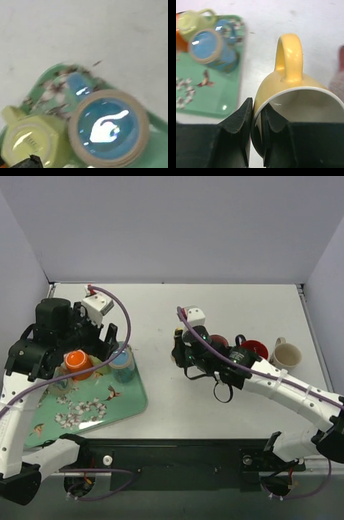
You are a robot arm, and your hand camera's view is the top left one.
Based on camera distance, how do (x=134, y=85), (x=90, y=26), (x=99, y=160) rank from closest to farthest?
(x=99, y=160) → (x=134, y=85) → (x=90, y=26)

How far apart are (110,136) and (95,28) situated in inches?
8.14

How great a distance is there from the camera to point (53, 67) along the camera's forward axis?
46.3 cm

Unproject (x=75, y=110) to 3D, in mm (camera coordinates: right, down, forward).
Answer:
(-8, 28, 340)

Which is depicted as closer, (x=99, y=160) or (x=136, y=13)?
(x=99, y=160)

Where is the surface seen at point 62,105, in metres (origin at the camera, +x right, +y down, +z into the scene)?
(-0.029, 0.031, 0.462)

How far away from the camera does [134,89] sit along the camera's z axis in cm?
45.2

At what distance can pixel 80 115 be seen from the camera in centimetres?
33.6

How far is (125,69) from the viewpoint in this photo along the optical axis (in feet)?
1.514

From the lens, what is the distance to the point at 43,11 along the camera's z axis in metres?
0.505

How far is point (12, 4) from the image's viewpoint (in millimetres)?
517

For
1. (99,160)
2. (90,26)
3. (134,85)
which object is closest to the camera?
(99,160)

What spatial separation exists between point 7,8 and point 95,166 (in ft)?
0.964

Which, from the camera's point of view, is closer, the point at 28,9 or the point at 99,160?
the point at 99,160

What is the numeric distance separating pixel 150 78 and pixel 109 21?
0.332 feet

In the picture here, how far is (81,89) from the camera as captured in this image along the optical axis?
36.7cm

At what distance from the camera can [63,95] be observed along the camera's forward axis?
18.33 inches

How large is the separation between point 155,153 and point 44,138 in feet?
0.524

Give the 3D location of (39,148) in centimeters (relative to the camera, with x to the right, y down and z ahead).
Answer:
(-4.5, 6.6, 34.1)

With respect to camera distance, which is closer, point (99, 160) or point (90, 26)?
point (99, 160)

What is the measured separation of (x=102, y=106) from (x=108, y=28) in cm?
17.8

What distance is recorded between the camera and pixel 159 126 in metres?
0.430

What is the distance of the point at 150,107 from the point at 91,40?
0.127 m
